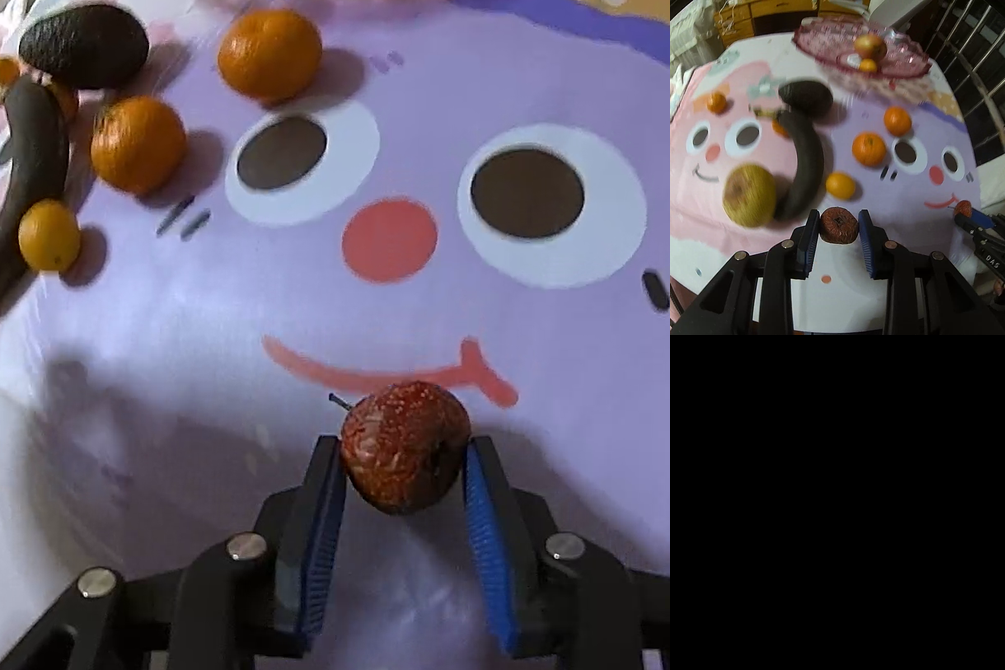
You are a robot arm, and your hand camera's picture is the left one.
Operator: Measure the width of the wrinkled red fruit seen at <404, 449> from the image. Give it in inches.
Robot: 1.2 in
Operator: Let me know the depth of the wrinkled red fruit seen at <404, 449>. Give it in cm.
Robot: 10.5 cm
